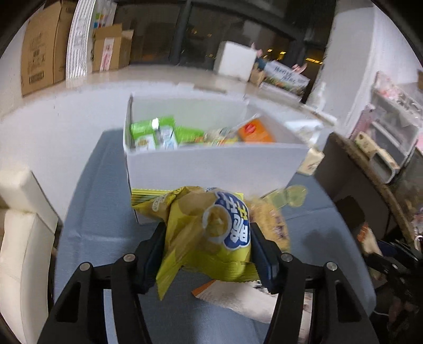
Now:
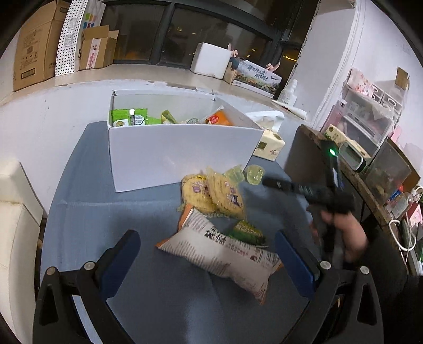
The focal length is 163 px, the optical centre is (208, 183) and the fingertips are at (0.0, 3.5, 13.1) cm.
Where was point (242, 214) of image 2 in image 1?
[288, 246]
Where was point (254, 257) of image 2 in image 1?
[305, 306]
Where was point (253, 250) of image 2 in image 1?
[305, 297]
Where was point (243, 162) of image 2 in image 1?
[285, 182]
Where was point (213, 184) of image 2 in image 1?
[259, 215]
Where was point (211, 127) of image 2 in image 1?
[255, 148]
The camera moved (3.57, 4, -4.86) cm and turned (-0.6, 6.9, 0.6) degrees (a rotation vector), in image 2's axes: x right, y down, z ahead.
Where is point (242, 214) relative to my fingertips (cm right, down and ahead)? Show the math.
Match in image 1: (288, 246)
Lens distortion: too large to triangulate
Depth ≈ 27.2 cm
Right of the camera ≈ 5.8 cm
Down from the camera ≈ 5.3 cm
From the fingertips = (right, down, depth) - fingertips = (5.8, 5.3, 27.2) - (0.0, 3.5, 13.1) = (5.8, 1.8, 14.1) cm
Between the fingers? no
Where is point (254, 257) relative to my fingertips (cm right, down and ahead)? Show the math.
Match in image 1: (305, 306)
Lens distortion: too large to triangulate
Depth ≈ 17.5 cm
Right of the camera ≈ 5.4 cm
Down from the camera ≈ 8.9 cm
From the fingertips = (right, down, depth) - fingertips = (5.4, 8.9, 17.5) - (0.0, 3.5, 13.1) = (5.4, 5.4, 4.4) cm
Between the fingers? no
